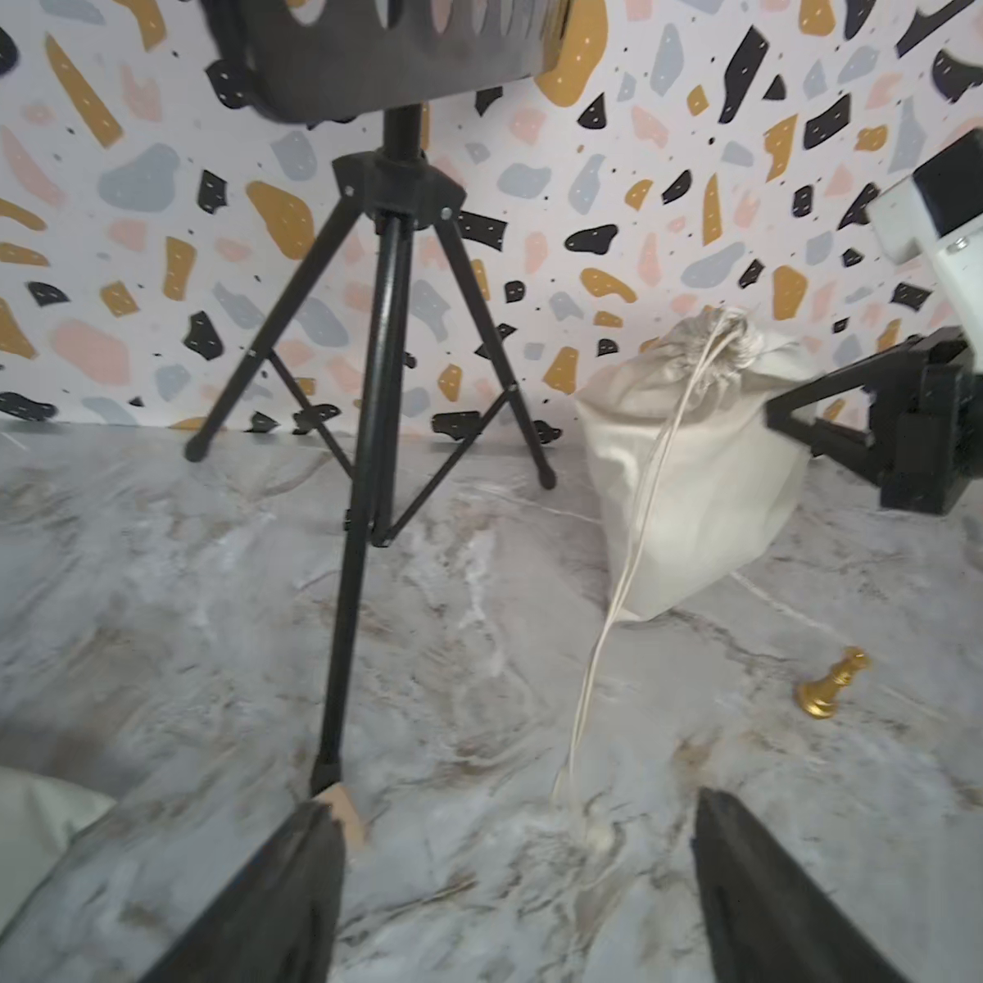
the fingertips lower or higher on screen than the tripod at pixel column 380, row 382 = Lower.
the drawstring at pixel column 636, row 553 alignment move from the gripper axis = Right: 8.5 cm / down: 11.7 cm.
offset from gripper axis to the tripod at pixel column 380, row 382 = Left: 7.0 cm / up: 1.6 cm.
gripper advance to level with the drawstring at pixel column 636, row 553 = 27.9 cm.
